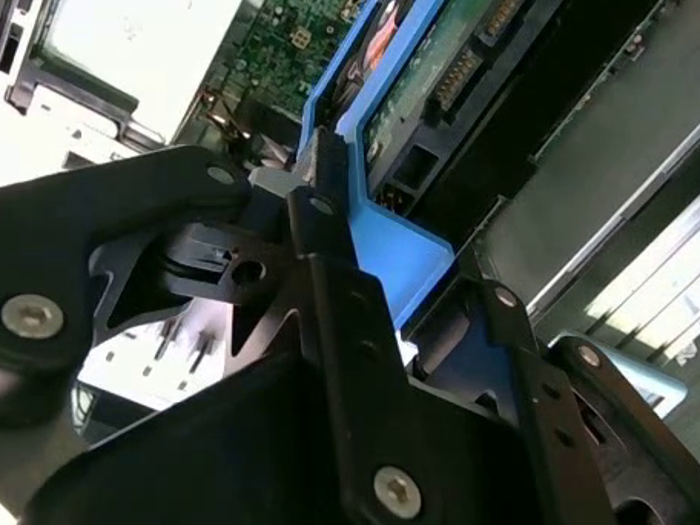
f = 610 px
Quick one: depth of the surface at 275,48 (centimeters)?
~43.3 cm

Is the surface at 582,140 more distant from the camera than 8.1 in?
yes

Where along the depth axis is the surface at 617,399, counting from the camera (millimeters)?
~108 mm

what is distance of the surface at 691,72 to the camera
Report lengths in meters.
~0.354 m

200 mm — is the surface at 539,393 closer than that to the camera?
yes

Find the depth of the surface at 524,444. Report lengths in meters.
~0.084 m

